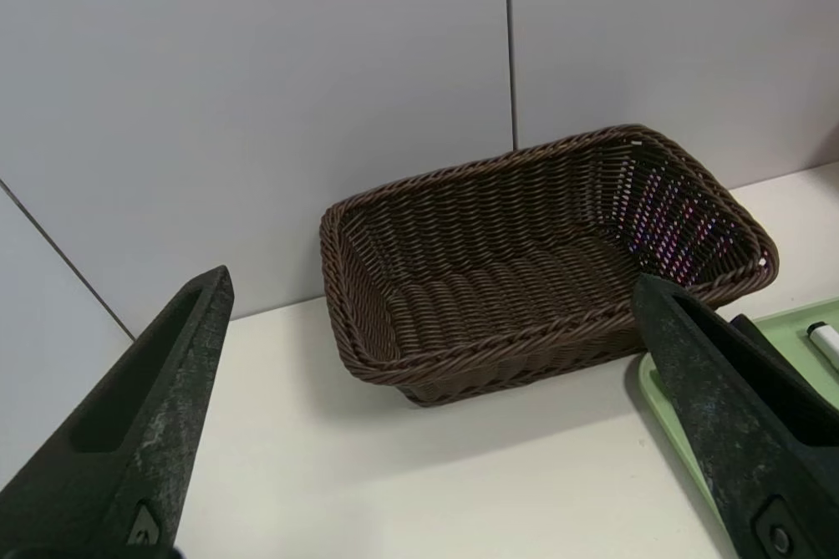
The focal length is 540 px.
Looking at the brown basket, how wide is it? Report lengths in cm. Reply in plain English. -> Somewhere near 19.1 centimetres.
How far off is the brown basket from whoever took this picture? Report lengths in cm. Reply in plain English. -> About 34.1 centimetres from the camera.
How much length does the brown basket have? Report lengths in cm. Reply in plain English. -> I'd say 29.8 centimetres.
